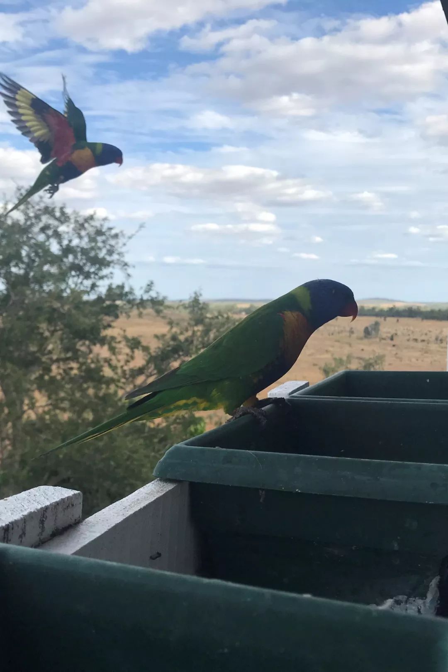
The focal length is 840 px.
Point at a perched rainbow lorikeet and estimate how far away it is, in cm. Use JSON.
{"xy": [239, 358], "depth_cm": 67.1}
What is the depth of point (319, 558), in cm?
45.4
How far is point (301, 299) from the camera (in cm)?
72.5
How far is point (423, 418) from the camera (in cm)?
56.0
